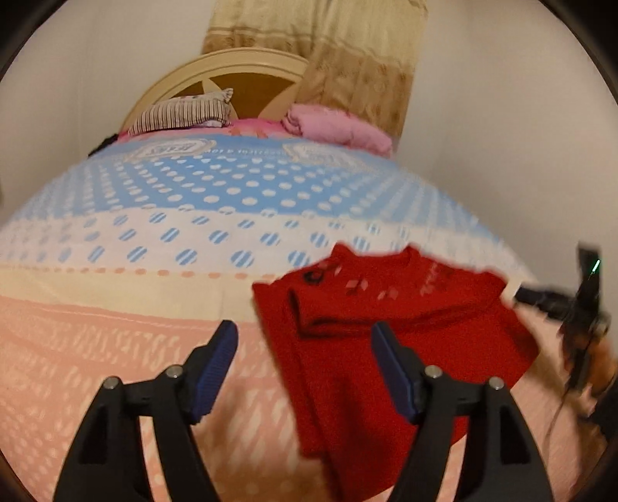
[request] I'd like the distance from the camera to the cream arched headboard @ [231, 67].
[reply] Approximately 1.077 meters.
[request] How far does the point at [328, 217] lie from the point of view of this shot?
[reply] Its depth is about 0.433 meters.
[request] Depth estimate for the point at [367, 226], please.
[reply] I'd say 0.423 meters.
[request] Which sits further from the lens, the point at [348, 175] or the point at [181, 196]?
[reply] The point at [348, 175], by depth.
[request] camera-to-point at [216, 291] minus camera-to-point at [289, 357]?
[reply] The gap is 0.070 meters.
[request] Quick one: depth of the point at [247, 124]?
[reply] Roughly 1.150 meters.
